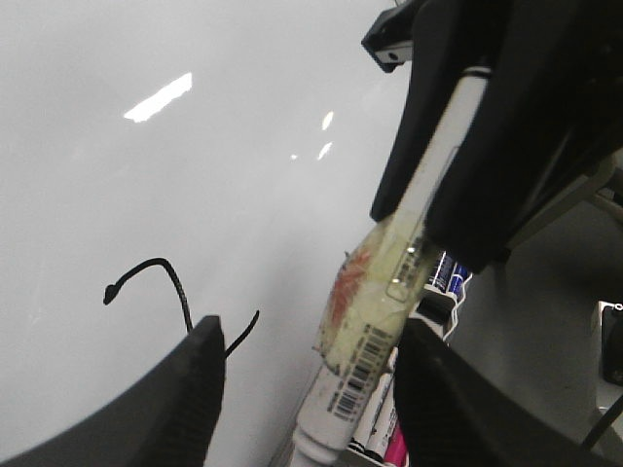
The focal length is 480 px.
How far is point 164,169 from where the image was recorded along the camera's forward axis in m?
0.231

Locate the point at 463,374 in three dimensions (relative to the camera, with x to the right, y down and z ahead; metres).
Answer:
(0.027, 0.029, 0.087)

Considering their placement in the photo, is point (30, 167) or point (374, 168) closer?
point (30, 167)

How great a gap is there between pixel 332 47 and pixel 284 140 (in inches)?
4.35

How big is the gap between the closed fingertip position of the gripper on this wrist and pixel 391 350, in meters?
0.020

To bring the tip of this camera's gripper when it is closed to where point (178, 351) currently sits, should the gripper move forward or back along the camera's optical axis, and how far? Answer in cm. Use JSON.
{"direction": "back", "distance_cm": 2.5}

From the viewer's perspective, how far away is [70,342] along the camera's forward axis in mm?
184

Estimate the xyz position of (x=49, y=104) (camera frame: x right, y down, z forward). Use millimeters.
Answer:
(-108, -45, 198)

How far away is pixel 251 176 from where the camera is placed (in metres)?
0.274

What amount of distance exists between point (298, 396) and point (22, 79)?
0.203 metres

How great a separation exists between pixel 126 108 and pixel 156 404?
0.180 meters

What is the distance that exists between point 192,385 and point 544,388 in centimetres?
131.8

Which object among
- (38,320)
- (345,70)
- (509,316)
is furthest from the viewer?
(509,316)

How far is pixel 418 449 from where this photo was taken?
0.097m

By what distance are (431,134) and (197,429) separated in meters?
0.096

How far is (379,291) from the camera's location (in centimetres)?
12.1

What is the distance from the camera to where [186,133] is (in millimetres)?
246

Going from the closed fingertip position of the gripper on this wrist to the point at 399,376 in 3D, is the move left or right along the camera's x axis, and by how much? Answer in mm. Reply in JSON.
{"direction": "right", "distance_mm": 20}

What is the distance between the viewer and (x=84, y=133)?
0.206 m

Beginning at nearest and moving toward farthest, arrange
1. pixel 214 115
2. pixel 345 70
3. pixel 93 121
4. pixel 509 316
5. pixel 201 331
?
1. pixel 201 331
2. pixel 93 121
3. pixel 214 115
4. pixel 345 70
5. pixel 509 316

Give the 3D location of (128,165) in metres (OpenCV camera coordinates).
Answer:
(-0.083, -0.022, 0.218)

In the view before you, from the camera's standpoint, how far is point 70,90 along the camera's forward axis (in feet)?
0.676

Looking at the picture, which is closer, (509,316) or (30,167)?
(30,167)

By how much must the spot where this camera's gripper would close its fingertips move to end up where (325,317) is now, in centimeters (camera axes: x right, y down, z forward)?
(0.4, -0.4, 1.9)

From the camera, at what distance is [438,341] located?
101mm

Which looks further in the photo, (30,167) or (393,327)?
(30,167)

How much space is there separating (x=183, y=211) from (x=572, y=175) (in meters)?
0.171
